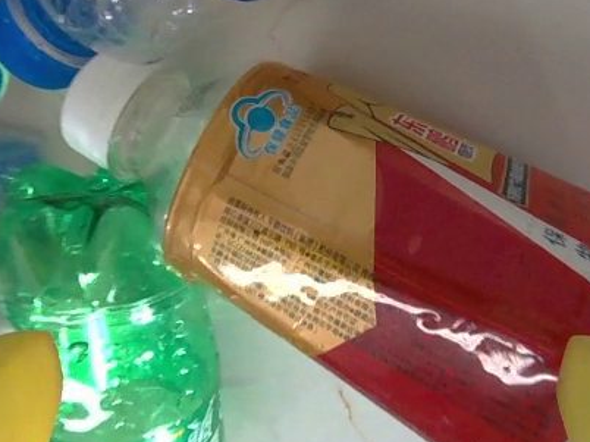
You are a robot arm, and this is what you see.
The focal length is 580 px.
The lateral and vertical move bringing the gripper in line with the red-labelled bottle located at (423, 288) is 20 millimetres to the right and 4 millimetres up.
